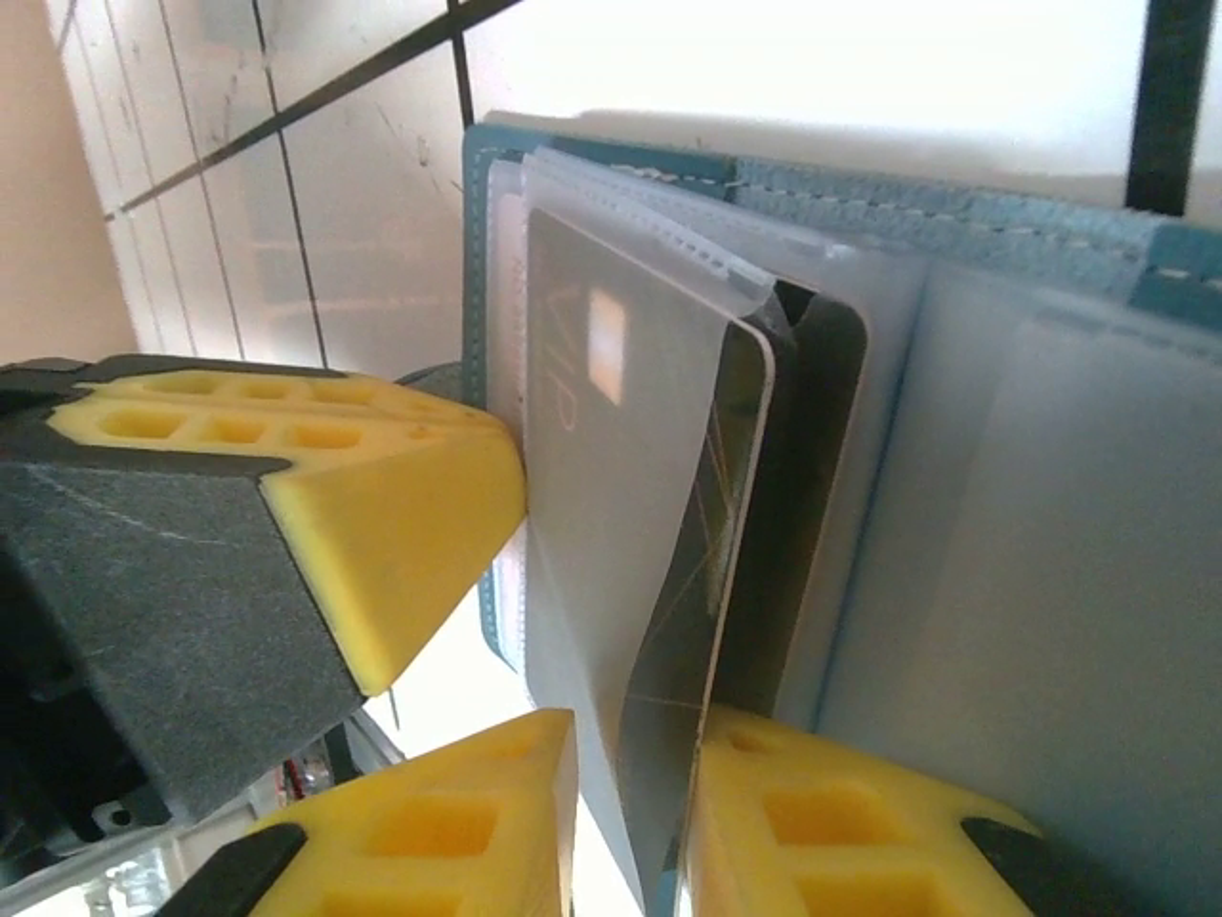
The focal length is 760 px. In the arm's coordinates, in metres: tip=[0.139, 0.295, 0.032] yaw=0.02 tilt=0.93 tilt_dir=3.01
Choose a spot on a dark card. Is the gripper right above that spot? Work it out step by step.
Dark card: pixel (812, 478)
Spot straight below the gripper: (637, 739)
Offset right in the image ~ 0.016 m
Offset up in the image ~ 0.037 m
Image right, in the arm's axes = (cos(yaw), sin(yaw)) = (cos(0.02), sin(0.02)) = (1.000, 0.020)
Image up, in the arm's axes = (-sin(yaw), cos(yaw)) = (-0.020, 1.000)
Move = offset right * image right + offset up * image up = 0.016 * (1.000, 0.020) + 0.037 * (-0.020, 1.000) = (0.015, 0.037) m
Goal = tip + move = (0.139, 0.295) + (0.015, 0.037) = (0.154, 0.332) m
Length of the move = sqrt(0.015**2 + 0.037**2) = 0.040 m
Lined up (within 0.02 m)? 0.040 >= 0.02, so no
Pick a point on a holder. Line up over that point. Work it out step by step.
Holder: pixel (955, 203)
Spot straight below the gripper: (637, 739)
Offset right in the image ~ 0.024 m
Offset up in the image ~ 0.063 m
Image right, in the arm's axes = (cos(yaw), sin(yaw)) = (cos(0.02), sin(0.02)) = (1.000, 0.020)
Image up, in the arm's axes = (-sin(yaw), cos(yaw)) = (-0.020, 1.000)
Move = offset right * image right + offset up * image up = 0.024 * (1.000, 0.020) + 0.063 * (-0.020, 1.000) = (0.023, 0.063) m
Goal = tip + move = (0.139, 0.295) + (0.023, 0.063) = (0.162, 0.358) m
Length of the move = sqrt(0.023**2 + 0.063**2) = 0.067 m
Lined up to begin with (within 0.02 m)? 0.067 >= 0.02, so no
